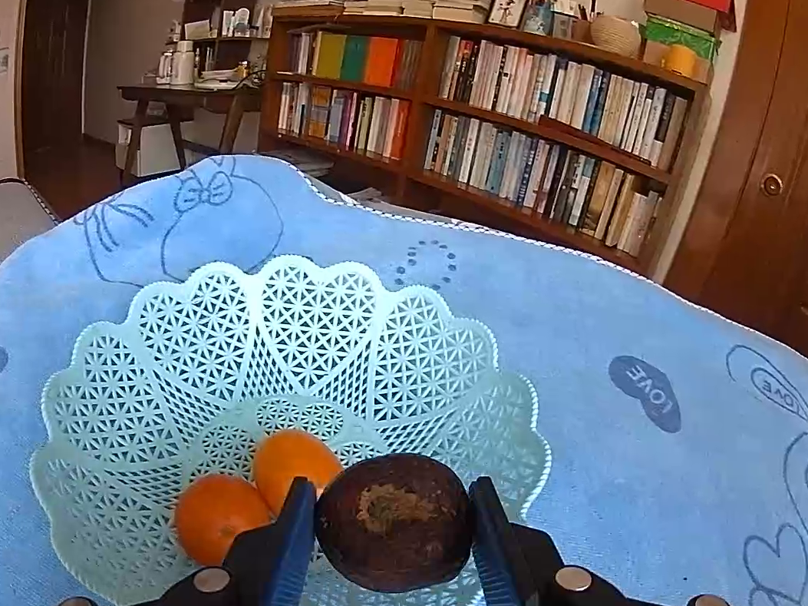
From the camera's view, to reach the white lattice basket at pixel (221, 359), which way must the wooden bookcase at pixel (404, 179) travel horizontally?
left
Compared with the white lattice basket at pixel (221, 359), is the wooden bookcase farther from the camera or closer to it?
farther
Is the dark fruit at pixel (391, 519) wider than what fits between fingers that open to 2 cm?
yes
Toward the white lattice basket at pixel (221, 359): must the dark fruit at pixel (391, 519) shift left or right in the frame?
left
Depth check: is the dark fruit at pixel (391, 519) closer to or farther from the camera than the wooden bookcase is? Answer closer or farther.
closer
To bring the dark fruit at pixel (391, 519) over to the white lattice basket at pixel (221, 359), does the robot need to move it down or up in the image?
up
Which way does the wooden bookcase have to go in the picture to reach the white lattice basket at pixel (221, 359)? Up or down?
down
